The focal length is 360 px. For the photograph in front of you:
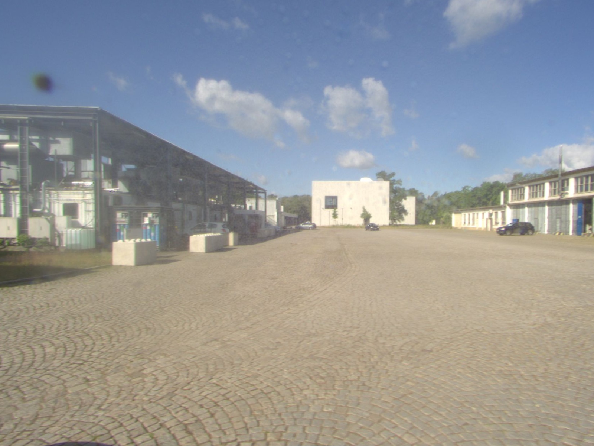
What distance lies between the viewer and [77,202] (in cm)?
1959

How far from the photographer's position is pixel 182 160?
34.6 m

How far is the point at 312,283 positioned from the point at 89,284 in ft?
18.1

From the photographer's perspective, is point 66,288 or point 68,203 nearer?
point 66,288

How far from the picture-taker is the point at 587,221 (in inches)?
1637

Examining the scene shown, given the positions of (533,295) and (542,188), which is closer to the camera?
(533,295)

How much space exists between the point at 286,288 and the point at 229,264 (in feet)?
18.1

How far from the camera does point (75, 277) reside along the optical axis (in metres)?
10.4

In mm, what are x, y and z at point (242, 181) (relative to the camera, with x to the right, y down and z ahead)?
(-7589, -5584, 51842)

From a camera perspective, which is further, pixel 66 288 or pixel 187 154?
pixel 187 154

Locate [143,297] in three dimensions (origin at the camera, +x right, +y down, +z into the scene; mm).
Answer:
(-3197, 1514, 7844)

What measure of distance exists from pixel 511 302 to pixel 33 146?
74.5ft

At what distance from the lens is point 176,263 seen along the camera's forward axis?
14078 mm

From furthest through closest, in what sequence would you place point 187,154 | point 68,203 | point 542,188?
point 542,188 → point 187,154 → point 68,203

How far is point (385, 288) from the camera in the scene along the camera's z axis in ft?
28.1

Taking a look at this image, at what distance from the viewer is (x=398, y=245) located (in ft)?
86.4

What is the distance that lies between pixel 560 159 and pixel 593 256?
3319 cm

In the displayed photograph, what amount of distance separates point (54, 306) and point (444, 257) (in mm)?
14571

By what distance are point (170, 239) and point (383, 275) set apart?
13806 mm

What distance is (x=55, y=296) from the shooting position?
25.5 ft

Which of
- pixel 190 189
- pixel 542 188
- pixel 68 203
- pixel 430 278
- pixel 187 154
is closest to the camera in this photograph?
pixel 430 278

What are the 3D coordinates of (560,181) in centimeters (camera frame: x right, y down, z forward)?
(3188, -483, 4222)

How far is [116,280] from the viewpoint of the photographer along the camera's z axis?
9915 mm
